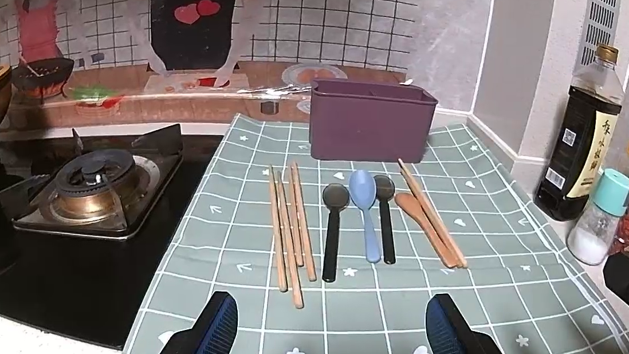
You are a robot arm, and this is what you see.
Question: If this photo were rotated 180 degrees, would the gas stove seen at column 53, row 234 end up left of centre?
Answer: no

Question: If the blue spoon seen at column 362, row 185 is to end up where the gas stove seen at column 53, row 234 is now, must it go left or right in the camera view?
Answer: left

